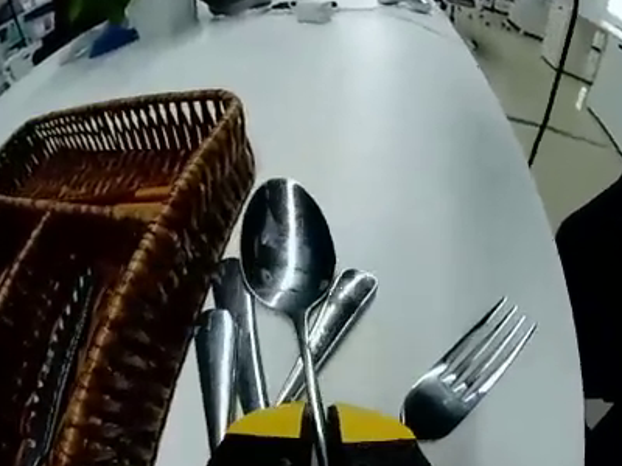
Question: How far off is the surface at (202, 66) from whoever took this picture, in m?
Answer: About 0.344 m

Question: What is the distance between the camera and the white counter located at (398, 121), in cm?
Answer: About 23.8 cm

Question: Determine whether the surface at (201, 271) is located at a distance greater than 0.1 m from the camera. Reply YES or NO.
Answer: YES

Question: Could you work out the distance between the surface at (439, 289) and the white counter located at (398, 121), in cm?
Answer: About 14.6 cm

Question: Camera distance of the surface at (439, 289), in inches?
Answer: About 5.8 in

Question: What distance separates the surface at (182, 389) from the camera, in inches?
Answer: About 4.9 in

